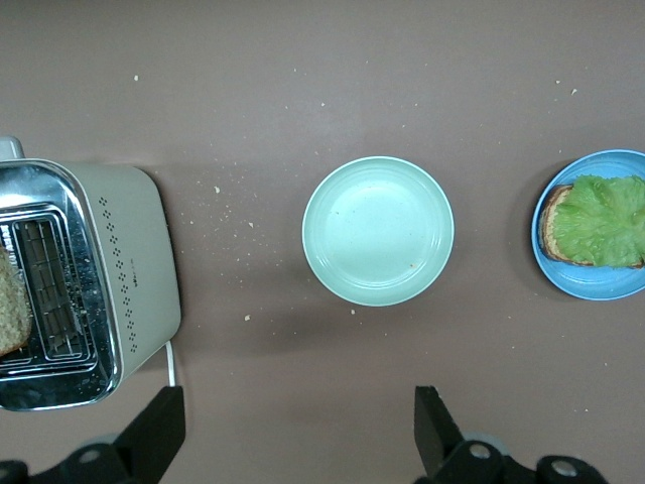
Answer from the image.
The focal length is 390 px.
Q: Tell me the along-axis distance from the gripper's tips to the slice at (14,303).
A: 21.6 cm.
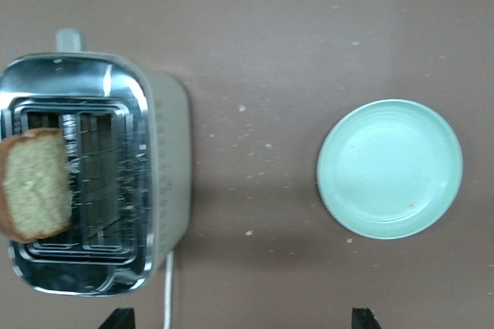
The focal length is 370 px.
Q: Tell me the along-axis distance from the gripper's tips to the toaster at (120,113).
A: 19.7 cm.
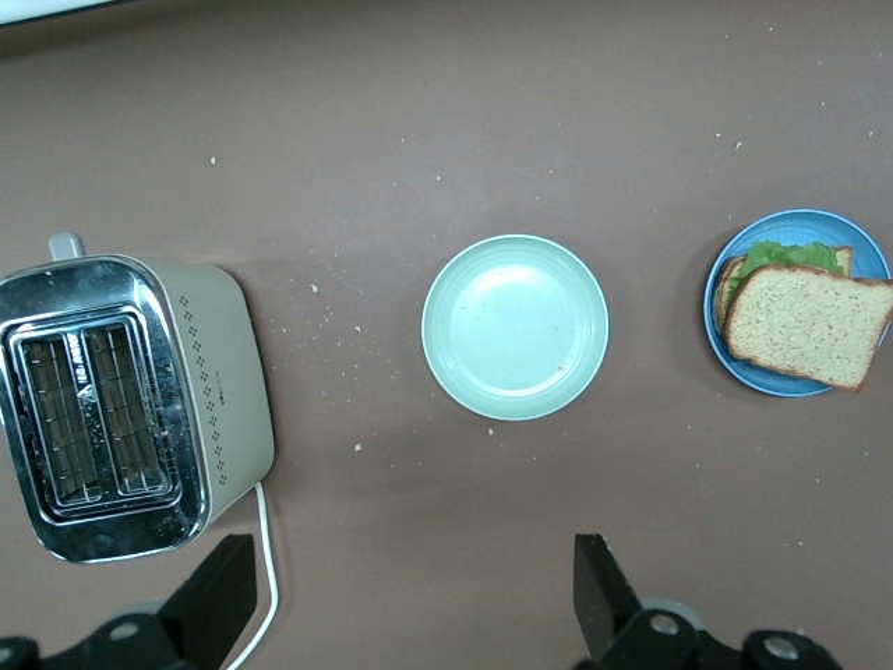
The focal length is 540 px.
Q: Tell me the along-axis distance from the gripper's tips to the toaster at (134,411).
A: 29.5 cm.
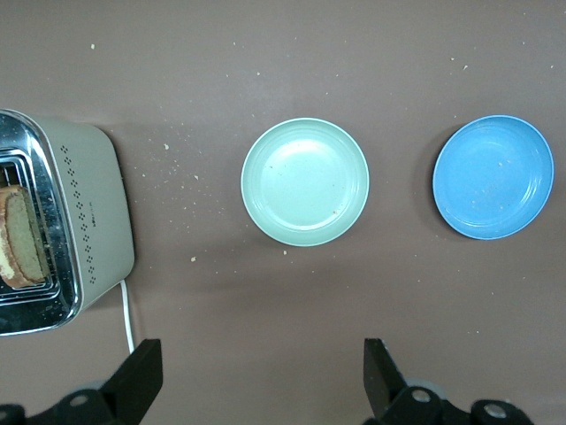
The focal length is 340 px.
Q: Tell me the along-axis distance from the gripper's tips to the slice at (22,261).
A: 17.9 cm.
